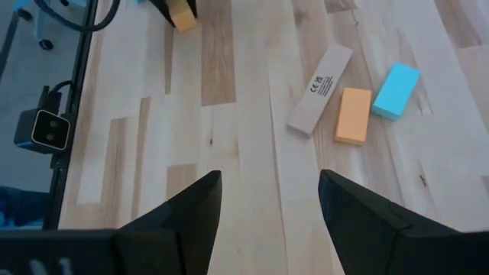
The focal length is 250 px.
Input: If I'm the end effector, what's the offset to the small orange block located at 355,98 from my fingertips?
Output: Right: 11.0cm / up: 0.3cm / forward: 17.9cm
